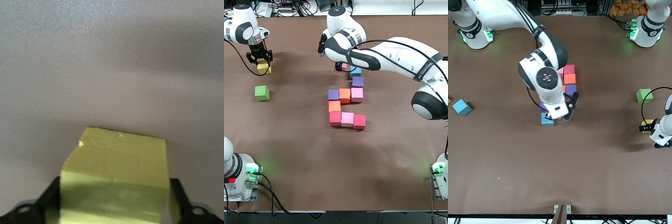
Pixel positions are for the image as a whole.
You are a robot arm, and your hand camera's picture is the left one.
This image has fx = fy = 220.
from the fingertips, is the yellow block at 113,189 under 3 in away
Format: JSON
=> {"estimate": true}
